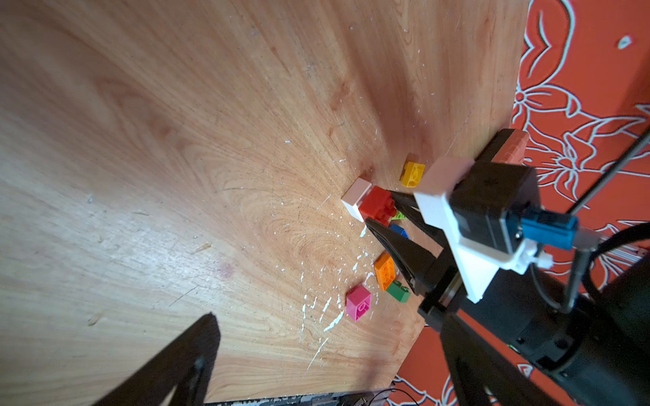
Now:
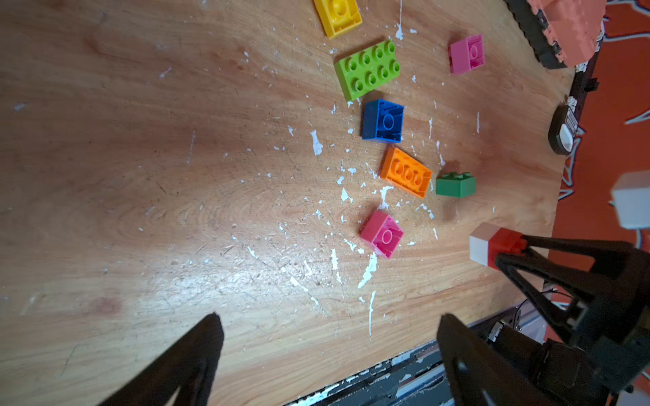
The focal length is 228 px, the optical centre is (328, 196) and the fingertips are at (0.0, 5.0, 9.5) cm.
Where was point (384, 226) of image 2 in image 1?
[365, 300]
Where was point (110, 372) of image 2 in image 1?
[189, 318]
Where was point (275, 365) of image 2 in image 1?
[256, 364]
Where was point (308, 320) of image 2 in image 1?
[291, 339]
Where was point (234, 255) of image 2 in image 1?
[294, 274]
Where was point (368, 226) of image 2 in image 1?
[355, 293]
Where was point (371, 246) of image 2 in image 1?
[347, 306]
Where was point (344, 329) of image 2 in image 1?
[300, 357]
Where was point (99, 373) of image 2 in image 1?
[185, 315]
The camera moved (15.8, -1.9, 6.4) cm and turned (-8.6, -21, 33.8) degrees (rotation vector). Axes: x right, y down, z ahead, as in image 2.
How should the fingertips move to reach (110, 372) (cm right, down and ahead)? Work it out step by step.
In image 1: (189, 318)
Lens distortion: small
Without the rotation = (189, 318) rotated by (8.6, 21, -33.8) degrees = (353, 296)
Disparity in x = 353 - 110 = 243 px
Pixels from centre = 353 - 328 = 25 px
Depth = (focal length * move right - pixels from centre * move ahead) / disparity = (228 * 15.8 - 25 * 6.4) / 243 = (3602.4 - 160) / 243 = 3442.4 / 243 = 14.2 cm
Right of the camera: about -13.6 cm
Down from the camera: about 10.3 cm
From the fingertips = (right, down, depth) - fingertips = (-13.6, 10.3, 14.2) - (0.0, 5.0, 9.5) = (-13.6, 5.3, 4.7) cm
Between the fingers? no
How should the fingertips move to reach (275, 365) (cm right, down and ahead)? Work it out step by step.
In image 1: (256, 364)
Lens distortion: small
Without the rotation = (256, 364) rotated by (8.6, 21, -33.8) degrees = (428, 308)
Disparity in x = 428 - 275 = 153 px
Pixels from centre = 428 - 328 = 100 px
Depth = (focal length * move right - pixels from centre * move ahead) / disparity = (228 * 15.8 - 100 * 6.4) / 153 = (3602.4 - 640) / 153 = 2962.4 / 153 = 19.4 cm
Right of the camera: about -4.6 cm
Down from the camera: about 13.6 cm
From the fingertips = (right, down, depth) - fingertips = (-4.6, 13.6, 19.4) - (0.0, 5.0, 9.5) = (-4.6, 8.6, 9.9) cm
Between the fingers? no
